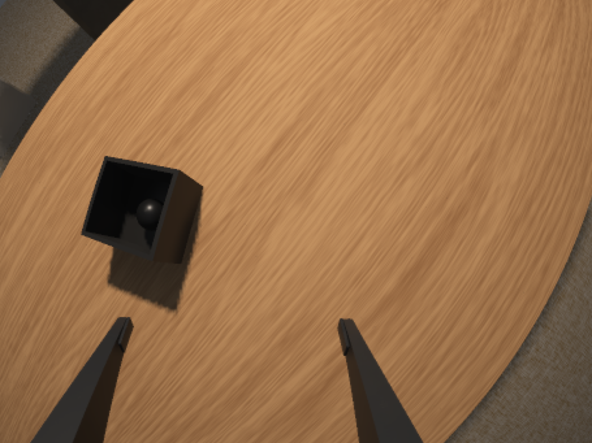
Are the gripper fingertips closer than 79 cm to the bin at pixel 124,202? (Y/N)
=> Y
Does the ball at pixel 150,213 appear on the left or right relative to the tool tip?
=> left
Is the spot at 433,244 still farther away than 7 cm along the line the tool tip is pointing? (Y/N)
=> Y
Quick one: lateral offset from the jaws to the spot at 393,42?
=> right: 20.2 cm
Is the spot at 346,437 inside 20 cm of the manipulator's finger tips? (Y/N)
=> N
